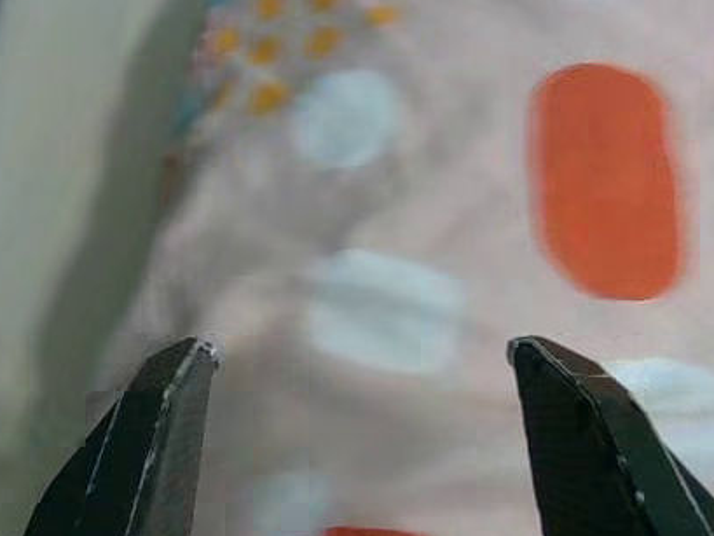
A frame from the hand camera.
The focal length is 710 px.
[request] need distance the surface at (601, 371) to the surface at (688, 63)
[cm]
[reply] 16.7 centimetres.
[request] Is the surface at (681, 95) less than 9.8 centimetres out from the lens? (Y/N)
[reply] N.
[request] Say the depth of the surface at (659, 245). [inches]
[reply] 8.0 inches.
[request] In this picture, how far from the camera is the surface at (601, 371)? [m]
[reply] 0.102 metres.
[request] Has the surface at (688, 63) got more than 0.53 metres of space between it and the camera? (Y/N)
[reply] N.
